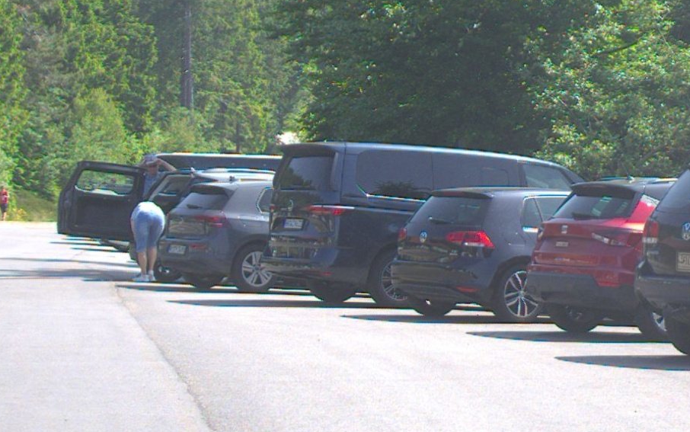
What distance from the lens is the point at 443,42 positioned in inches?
1566

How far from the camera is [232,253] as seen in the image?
3284 centimetres

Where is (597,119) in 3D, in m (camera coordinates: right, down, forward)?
(4.39, -1.67, 45.30)

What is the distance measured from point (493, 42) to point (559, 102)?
1580mm

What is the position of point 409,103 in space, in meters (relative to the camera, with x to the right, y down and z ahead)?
(1.03, -1.79, 41.79)

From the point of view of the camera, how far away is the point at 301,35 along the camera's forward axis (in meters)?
50.7

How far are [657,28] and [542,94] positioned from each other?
233 cm

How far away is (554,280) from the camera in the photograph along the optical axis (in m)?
24.9

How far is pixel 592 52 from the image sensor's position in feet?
129

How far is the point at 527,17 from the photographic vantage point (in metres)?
40.3

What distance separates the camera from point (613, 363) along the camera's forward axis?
66.9 ft

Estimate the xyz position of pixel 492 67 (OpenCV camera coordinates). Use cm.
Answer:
(231, -231, 4074)

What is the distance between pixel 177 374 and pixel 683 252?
5231 millimetres

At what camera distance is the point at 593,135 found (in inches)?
1504

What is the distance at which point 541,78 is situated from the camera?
40.5 m

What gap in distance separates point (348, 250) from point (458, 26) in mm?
12086
